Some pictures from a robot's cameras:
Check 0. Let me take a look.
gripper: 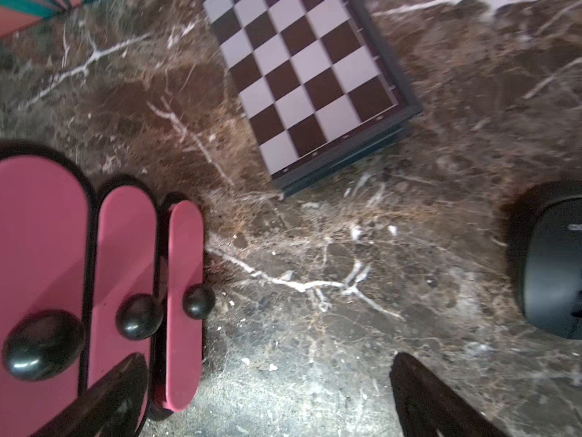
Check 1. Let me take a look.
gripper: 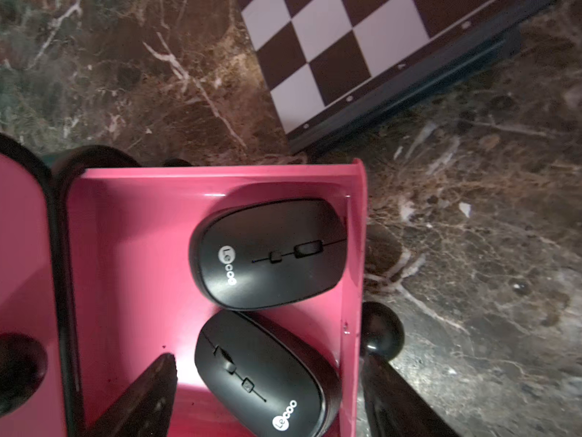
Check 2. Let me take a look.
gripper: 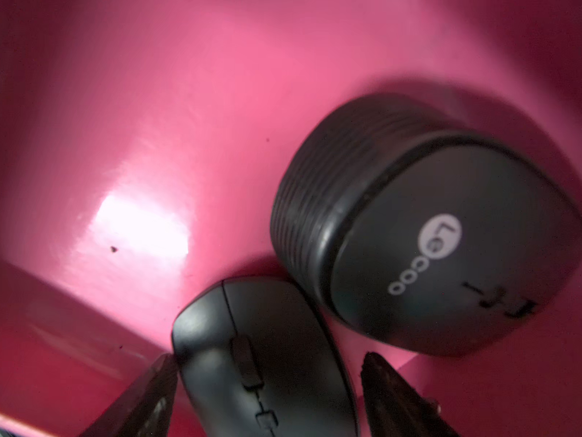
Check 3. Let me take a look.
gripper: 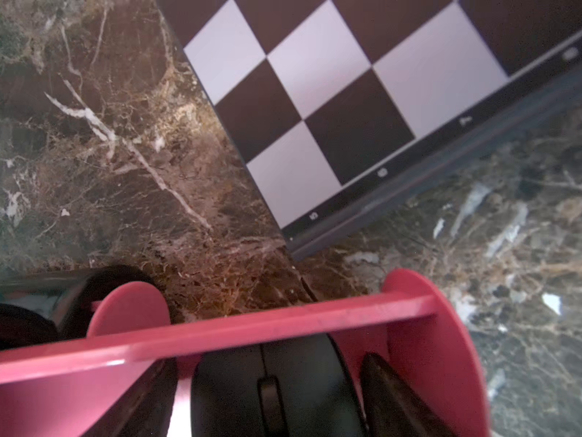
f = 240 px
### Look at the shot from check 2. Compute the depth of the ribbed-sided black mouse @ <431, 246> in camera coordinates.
About 2.3 inches.

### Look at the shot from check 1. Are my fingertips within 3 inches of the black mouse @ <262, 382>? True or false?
True.

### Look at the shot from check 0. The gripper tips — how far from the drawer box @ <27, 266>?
About 5.1 inches.

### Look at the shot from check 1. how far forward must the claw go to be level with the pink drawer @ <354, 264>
About 1.7 inches.

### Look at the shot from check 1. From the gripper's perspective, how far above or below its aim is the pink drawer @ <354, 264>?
Up 0.5 inches.

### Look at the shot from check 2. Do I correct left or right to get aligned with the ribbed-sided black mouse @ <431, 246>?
Right.

